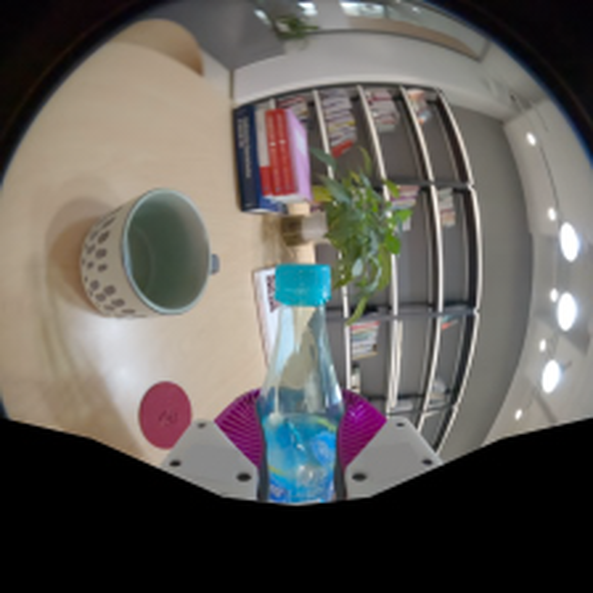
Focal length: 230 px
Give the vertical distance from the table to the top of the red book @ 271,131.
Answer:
It reaches 3.3 inches.
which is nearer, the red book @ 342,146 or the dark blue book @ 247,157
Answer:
The dark blue book is closer to the camera.
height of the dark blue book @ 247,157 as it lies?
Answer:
Its top is 1.7 inches up.
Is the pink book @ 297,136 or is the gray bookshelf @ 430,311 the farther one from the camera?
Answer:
My answer is the gray bookshelf.
